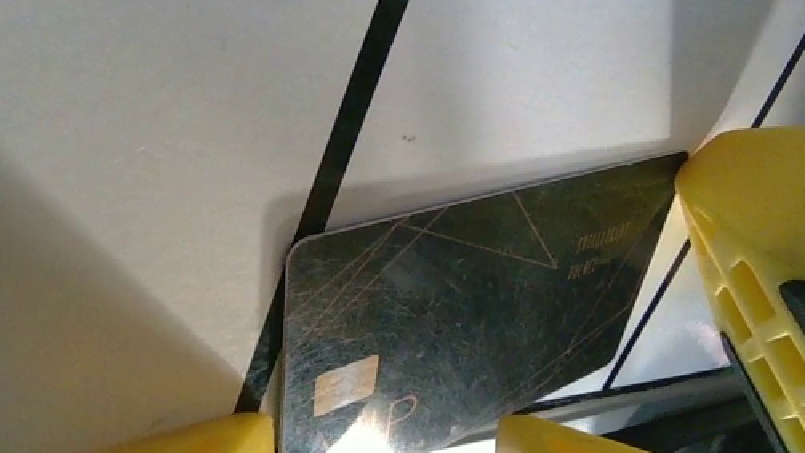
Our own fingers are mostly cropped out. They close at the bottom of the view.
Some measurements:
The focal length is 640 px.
Input: tcp to the dark VIP card near (432, 320) along the approach axis, how far
Output: 14 millimetres
Input: In the left-right direction, how far is the dark VIP card near (432, 320) from the fingers?
Output: 9 millimetres right
Input: Which direction along the image's vertical axis must the gripper shift to point at the dark VIP card near (432, 320)?
Output: up
